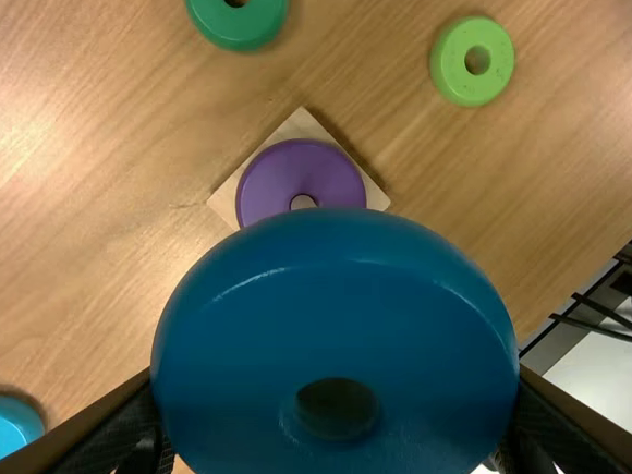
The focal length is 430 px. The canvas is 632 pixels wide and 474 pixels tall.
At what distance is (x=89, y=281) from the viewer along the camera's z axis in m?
0.286

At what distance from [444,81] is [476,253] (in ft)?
0.410

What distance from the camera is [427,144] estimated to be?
28.7 cm

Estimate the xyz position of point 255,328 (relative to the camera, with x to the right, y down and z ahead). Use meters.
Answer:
(-0.009, 0.014, 0.065)

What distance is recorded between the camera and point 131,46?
0.256 meters

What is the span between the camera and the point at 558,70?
11.22 inches

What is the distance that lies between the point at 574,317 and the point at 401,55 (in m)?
0.264

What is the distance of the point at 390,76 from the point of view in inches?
10.82

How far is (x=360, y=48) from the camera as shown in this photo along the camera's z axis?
10.59 inches

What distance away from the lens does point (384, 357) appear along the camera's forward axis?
0.219 ft

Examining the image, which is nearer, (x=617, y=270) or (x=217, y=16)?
(x=217, y=16)

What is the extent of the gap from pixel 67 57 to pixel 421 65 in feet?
0.707

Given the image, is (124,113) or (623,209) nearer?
(124,113)

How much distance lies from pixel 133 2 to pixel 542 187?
293 millimetres

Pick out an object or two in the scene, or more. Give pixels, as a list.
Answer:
- dark blue ring [333,298]
- purple ring [295,172]

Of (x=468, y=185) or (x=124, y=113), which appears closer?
(x=124, y=113)

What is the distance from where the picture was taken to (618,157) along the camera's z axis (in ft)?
0.997

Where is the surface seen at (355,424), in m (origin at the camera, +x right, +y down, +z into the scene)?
(0.007, 0.034, 0.077)
